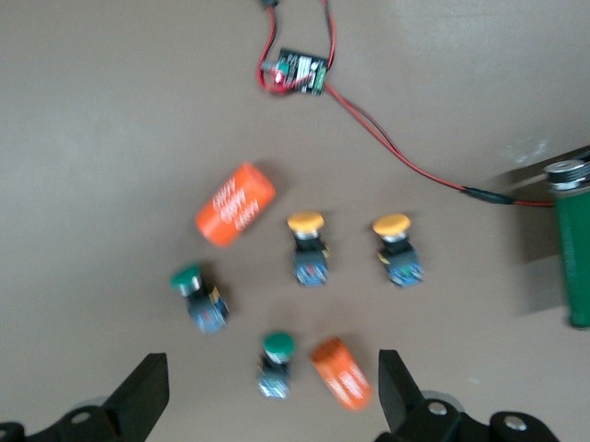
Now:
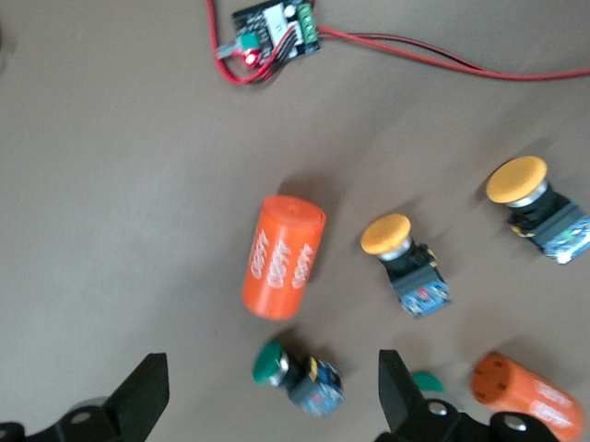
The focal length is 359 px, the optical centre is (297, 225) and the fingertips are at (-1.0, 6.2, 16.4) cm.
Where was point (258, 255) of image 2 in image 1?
[223, 193]
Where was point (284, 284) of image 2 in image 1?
[231, 222]
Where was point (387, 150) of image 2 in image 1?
[329, 173]
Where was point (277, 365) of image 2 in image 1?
[191, 281]
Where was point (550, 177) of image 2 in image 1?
[410, 233]
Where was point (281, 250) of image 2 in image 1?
[240, 197]
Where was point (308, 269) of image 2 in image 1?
[249, 220]
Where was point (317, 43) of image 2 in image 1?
[320, 91]
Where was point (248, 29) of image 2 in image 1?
[286, 62]
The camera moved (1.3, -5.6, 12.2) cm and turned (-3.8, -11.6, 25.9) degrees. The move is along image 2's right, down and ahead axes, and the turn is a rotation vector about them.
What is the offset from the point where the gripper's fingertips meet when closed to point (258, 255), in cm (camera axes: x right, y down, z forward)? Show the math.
Match in image 1: (223, 193)
Lens distortion: small
Without the rotation = (223, 193) rotated by (3.8, 11.6, -25.9) degrees = (283, 190)
Parallax in y = 190 − 255 = -65 px
Pixels from centre = 190 − 225 = -35 px
Depth = (focal length × move down − pixels from centre × move ahead) ÷ parallax = (359 × (-5.6) − (-35) × 12.2) ÷ (-65) = (-2010.4 − (-427)) ÷ (-65) = -1583.4 ÷ (-65) = 24.4 cm
Right of the camera = (x − centre x) × depth ÷ focal length = (258 − 297) × 24.4 ÷ 359 = -2.7 cm
Down from the camera = (y − centre y) × depth ÷ focal length = (255 − 225) × 24.4 ÷ 359 = 2.0 cm
Offset = (right, down, depth) − fingertips = (-2.7, 2.0, 24.4) − (-1.0, 6.2, 16.4) = (-1.7, -4.2, 8.0) cm
Is that point where the fingertips would close? no
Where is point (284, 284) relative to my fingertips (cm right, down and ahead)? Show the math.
Match in image 1: (231, 222)
Lens distortion: small
Without the rotation = (231, 222) rotated by (3.8, 11.6, -25.9) degrees = (302, 212)
Parallax in y = 212 − 284 = -72 px
Pixels from centre = 212 − 225 = -13 px
Depth = (focal length × move down − pixels from centre × move ahead) ÷ parallax = (359 × (-5.6) − (-13) × 12.2) ÷ (-72) = (-2010.4 − (-158.6)) ÷ (-72) = -1851.8 ÷ (-72) = 25.7 cm
Right of the camera = (x − centre x) × depth ÷ focal length = (284 − 297) × 25.7 ÷ 359 = -0.9 cm
Down from the camera = (y − centre y) × depth ÷ focal length = (284 − 225) × 25.7 ÷ 359 = 4.2 cm
Offset = (right, down, depth) − fingertips = (-0.9, 4.2, 25.7) − (-1.0, 6.2, 16.4) = (0.1, -2.0, 9.3) cm
Is that point where the fingertips would close? no
